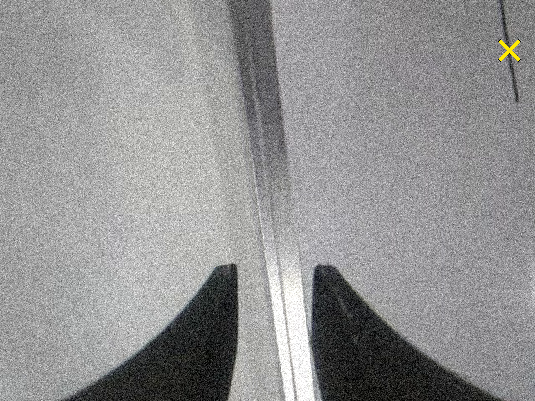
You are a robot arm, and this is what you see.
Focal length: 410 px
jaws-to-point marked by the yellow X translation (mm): right: 118; up: 65; forward: 121
